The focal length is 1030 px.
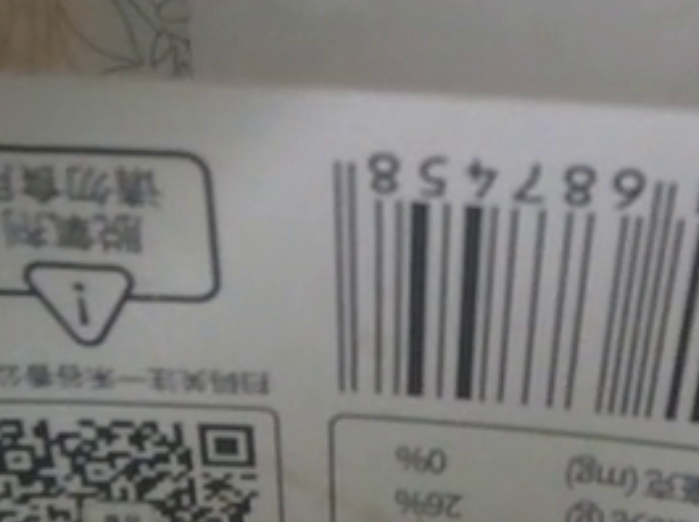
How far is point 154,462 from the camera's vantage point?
6.3 cm

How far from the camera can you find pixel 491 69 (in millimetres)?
93

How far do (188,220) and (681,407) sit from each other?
2.9 cm

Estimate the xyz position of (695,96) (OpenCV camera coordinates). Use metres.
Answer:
(0.032, -0.015, 0.092)

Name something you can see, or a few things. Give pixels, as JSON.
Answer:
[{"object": "close label", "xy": [489, 417]}]

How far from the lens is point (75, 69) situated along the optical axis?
0.103 metres

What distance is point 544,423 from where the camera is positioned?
59 mm

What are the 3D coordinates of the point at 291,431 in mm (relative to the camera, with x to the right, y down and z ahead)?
(-3, 10, 62)

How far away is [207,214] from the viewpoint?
0.056 m

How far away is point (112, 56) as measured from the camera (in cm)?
10.2

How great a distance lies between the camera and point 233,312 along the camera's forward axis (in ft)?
0.192

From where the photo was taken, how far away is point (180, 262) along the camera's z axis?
0.058m
